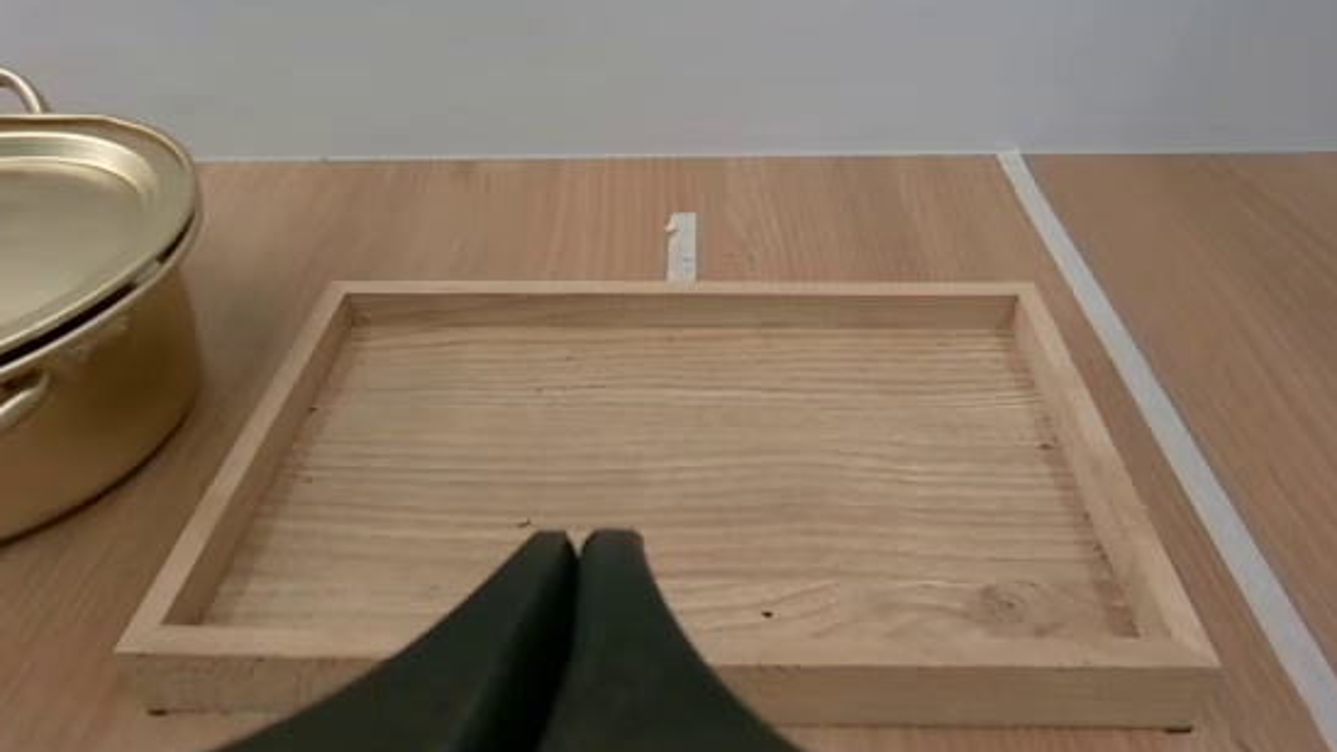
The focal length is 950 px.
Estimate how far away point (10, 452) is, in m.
0.262
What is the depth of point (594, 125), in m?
0.478
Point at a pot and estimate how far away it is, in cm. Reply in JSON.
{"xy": [52, 352], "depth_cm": 25.3}
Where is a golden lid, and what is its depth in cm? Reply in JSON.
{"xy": [62, 206], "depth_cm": 30.4}
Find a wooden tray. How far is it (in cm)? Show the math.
Pixel: (869, 479)
Edge pixels: (207, 499), (1144, 505)
Apparent span = √((1144 - 207)² + (505 - 499)²) = 937 px
Actual span ≈ 26.1 cm
Depth = focal length · actual span / apparent span = 950 · 26.1 / 937 = 26.5 cm
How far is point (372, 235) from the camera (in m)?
0.428
